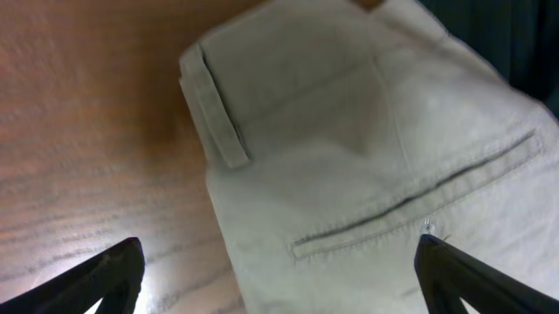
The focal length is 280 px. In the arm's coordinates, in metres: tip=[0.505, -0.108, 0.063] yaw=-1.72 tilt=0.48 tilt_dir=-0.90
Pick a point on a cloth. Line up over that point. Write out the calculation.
Cloth: at (371, 134)
Spot straight below the gripper: (245, 220)
Gap right in the picture ≈ 0.054 m
Gap up in the picture ≈ 0.043 m
Picture right, in the arm's axes = (cos(yaw), sin(yaw)) = (cos(-1.72), sin(-1.72)) = (-0.149, -0.989)
Picture up, in the arm's axes = (-sin(yaw), cos(yaw)) = (0.989, -0.149)
Move = gap right · picture right + gap up · picture up = 0.054 · (-0.149, -0.989) + 0.043 · (0.989, -0.149) = (0.034, -0.060) m
Target = tip + move = (0.505, -0.108) + (0.034, -0.060) = (0.539, -0.168) m
Distance to move = √(0.034² + (-0.060)²) = 0.069 m
Lined up to begin with (within 0.02 m)? 0.069 ≥ 0.02, so no
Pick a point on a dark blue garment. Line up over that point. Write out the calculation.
Dark blue garment: at (507, 29)
Spot straight below the gripper: (245, 220)
Gap right in the picture ≈ 0.170 m
Gap up in the picture ≈ 0.111 m
Picture right, in the arm's axes = (cos(yaw), sin(yaw)) = (cos(-1.72), sin(-1.72)) = (-0.149, -0.989)
Picture up, in the arm's axes = (-sin(yaw), cos(yaw)) = (0.989, -0.149)
Move = gap right · picture right + gap up · picture up = 0.170 · (-0.149, -0.989) + 0.111 · (0.989, -0.149) = (0.084, -0.185) m
Target = tip + move = (0.505, -0.108) + (0.084, -0.185) = (0.589, -0.293) m
Distance to move = √(0.084² + (-0.185)²) = 0.203 m
Lined up to begin with (within 0.02 m)? 0.203 ≥ 0.02, so no
